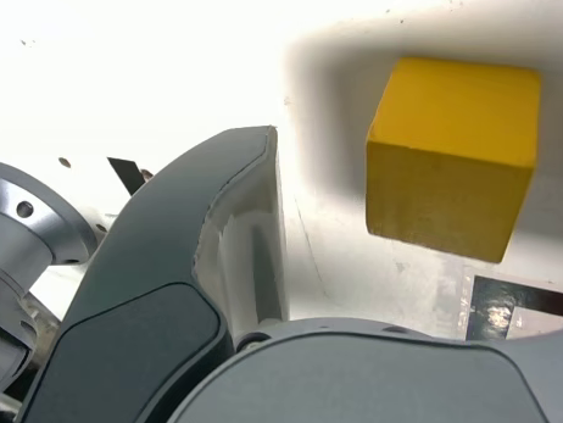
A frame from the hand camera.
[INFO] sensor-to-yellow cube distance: 4.5 in
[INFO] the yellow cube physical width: 1.5 in
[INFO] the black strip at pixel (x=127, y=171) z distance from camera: 10.4 in
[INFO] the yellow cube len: 2.2 in
